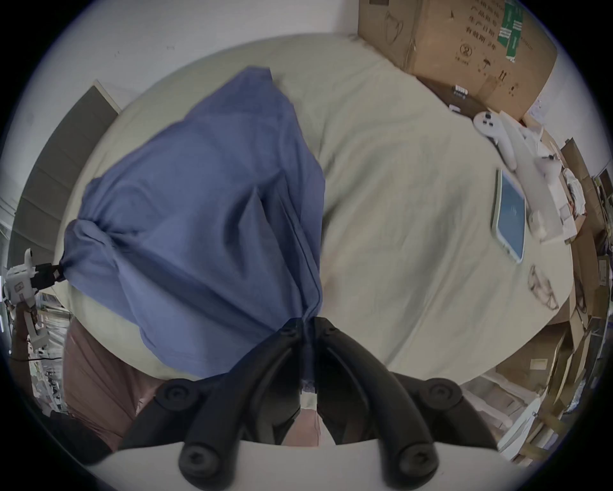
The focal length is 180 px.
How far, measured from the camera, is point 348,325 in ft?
0.46

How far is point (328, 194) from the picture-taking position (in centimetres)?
17.5

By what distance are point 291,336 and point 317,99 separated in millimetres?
305

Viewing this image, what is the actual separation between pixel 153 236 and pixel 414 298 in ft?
0.94

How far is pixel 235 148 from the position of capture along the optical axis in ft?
0.62

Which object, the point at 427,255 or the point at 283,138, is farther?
the point at 283,138

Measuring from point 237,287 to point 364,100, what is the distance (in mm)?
314

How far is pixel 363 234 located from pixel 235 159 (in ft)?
0.54

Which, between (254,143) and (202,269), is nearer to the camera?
(202,269)

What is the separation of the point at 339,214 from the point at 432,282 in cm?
11.2

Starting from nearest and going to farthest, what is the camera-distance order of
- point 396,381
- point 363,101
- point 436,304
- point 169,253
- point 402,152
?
point 396,381 < point 436,304 < point 169,253 < point 402,152 < point 363,101

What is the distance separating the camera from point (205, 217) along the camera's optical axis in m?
0.17

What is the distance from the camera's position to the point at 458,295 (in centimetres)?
13.5

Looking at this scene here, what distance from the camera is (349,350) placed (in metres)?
0.07

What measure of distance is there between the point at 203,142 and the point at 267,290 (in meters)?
0.21

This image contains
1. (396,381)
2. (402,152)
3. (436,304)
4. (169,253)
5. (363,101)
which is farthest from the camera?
(363,101)

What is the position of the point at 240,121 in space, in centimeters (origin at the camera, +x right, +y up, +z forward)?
(-8.9, 16.8, 19.8)

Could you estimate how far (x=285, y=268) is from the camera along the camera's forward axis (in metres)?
0.15

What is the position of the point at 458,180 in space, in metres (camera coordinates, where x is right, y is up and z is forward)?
(0.198, 0.086, 0.172)

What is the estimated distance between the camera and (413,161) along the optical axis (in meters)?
0.18

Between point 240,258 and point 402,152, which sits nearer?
point 240,258

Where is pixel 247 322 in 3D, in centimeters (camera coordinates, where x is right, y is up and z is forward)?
(-5.1, -6.7, 14.4)

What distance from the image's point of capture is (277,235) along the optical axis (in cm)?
16.0
